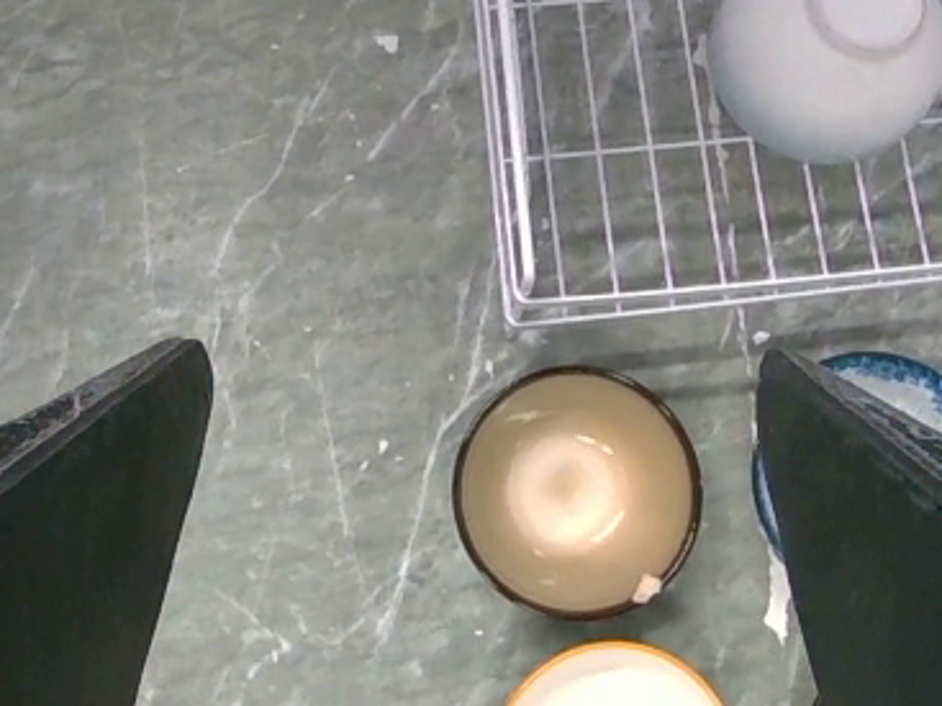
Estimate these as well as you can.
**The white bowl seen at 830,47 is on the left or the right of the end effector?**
right

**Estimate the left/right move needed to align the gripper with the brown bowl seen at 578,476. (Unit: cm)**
4 right

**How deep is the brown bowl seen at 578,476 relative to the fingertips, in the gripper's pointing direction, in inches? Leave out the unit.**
6

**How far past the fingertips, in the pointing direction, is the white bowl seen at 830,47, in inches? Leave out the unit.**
11

